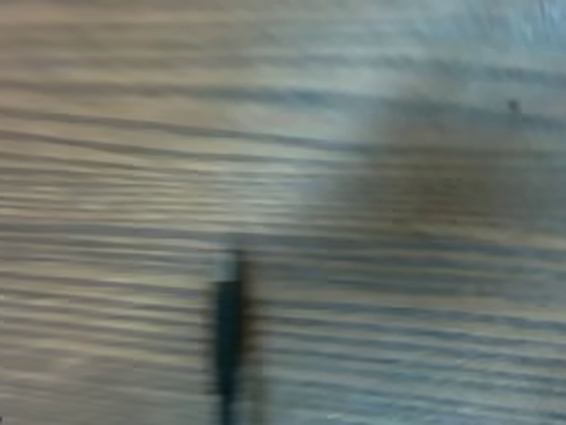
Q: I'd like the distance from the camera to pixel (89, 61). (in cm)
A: Pixel (89, 61) sits about 17cm away.
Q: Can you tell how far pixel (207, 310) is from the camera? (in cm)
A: The camera is 17cm from pixel (207, 310).
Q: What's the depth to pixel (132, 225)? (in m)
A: It's roughly 0.17m from the lens.
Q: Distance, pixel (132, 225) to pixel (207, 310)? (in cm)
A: About 3cm apart.
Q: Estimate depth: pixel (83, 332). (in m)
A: Roughly 0.18m from the viewpoint.
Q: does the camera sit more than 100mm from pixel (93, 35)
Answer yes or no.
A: Yes
